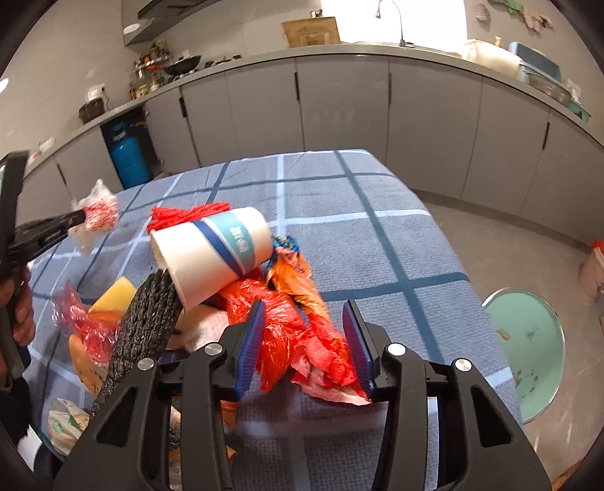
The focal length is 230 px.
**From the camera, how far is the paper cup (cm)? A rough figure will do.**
Roughly 15 cm.

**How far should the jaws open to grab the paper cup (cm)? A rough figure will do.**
Roughly 5 cm.

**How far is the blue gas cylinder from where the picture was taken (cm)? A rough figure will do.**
Roughly 133 cm.

